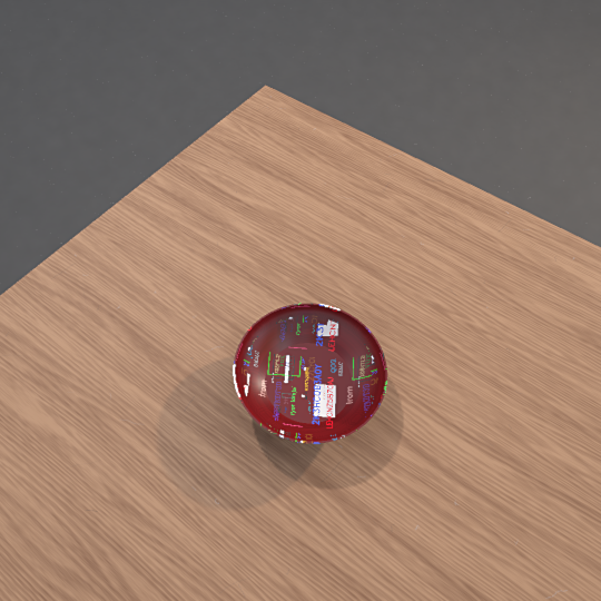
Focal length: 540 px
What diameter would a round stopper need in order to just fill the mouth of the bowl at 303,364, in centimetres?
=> 10 cm.
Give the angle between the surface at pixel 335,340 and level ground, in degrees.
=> 38°.
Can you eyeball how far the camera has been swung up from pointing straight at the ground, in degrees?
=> 33°.
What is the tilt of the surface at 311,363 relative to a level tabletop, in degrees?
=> 0°.
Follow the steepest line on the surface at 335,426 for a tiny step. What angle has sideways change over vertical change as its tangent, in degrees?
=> 50°.
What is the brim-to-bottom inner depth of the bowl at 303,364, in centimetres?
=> 2 cm.
